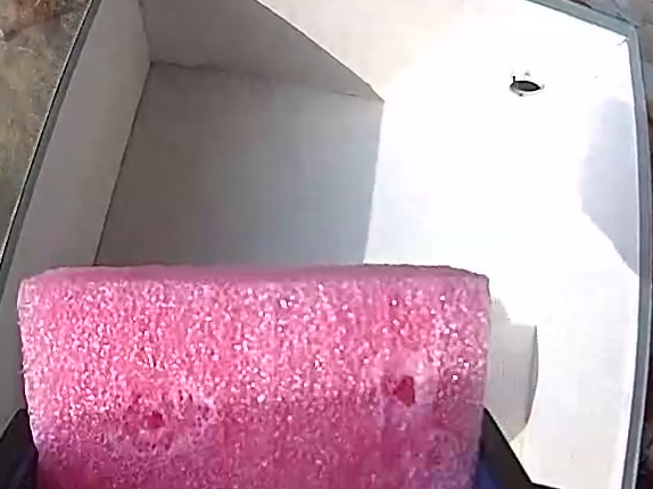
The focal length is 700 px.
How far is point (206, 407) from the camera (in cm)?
10.0
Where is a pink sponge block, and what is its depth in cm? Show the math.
Location: (213, 415)
Edges: (29, 415), (480, 412)
Size in the image = √((480 − 29)² + (415 − 412)²) = 451 px
Physical size ≈ 6.8 cm
Distance from the camera = focal length × physical size ÷ size in the image = 700 × 6.8 ÷ 451 = 10.6 cm
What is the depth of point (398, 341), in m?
0.099
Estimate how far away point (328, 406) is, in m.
0.099
